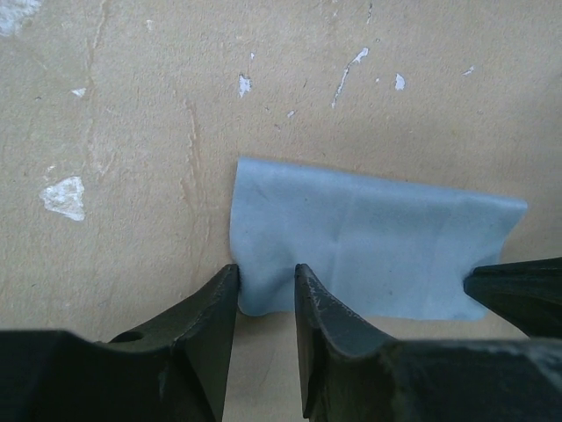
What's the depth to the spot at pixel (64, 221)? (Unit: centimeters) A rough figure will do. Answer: The range from the camera to the spot at pixel (64, 221) is 14 centimeters.
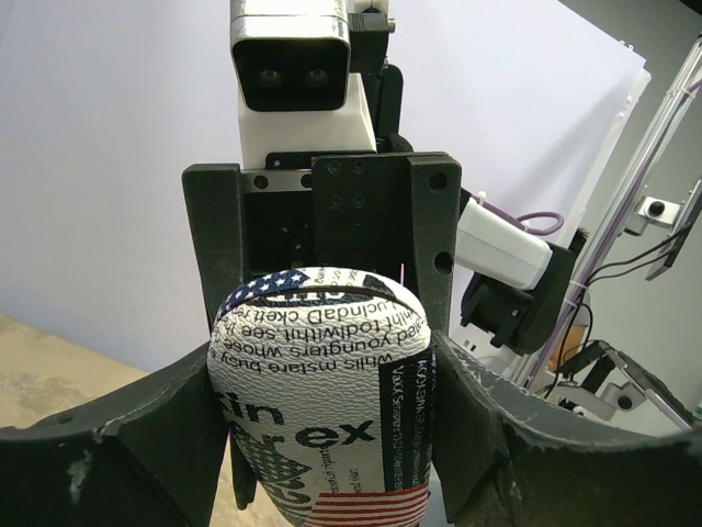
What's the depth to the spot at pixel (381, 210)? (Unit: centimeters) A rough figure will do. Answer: The range from the camera to the spot at pixel (381, 210) is 18 centimeters.
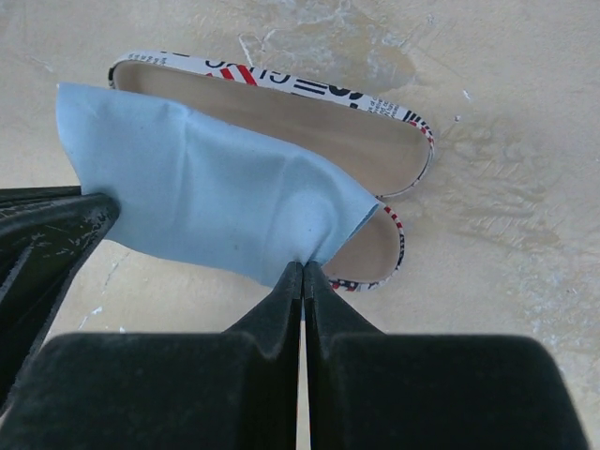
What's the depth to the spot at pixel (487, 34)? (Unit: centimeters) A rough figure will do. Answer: The range from the camera to the spot at pixel (487, 34) is 19 centimeters.
